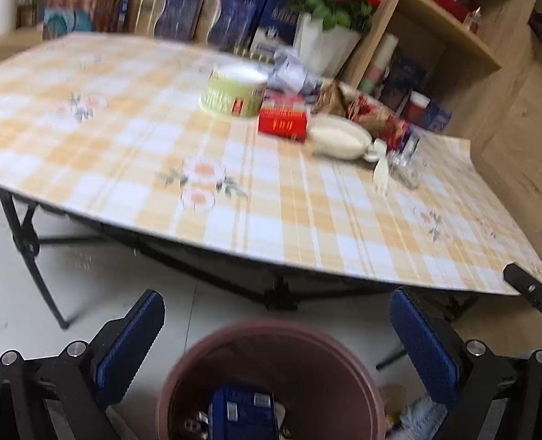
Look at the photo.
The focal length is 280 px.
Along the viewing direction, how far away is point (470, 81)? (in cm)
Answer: The depth is 67.3 cm.
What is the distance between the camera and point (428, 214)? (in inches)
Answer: Close to 12.9 in.
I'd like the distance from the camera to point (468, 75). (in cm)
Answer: About 67.9 cm.
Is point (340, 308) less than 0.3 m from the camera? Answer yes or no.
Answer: no
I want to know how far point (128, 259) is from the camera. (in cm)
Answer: Roughly 67.2 cm.
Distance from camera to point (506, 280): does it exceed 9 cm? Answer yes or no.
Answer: yes
